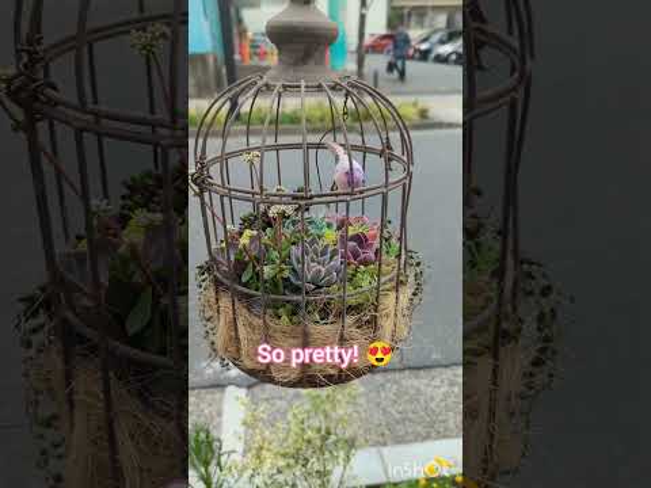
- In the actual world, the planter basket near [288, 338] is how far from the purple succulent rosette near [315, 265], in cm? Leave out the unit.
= 9.4
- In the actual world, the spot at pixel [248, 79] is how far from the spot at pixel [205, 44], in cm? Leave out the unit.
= 6.9
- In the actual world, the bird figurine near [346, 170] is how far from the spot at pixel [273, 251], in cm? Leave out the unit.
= 16.2
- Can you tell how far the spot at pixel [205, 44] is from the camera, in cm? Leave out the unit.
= 106.5
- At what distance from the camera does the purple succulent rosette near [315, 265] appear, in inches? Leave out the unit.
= 44.9
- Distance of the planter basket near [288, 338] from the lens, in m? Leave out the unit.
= 1.123
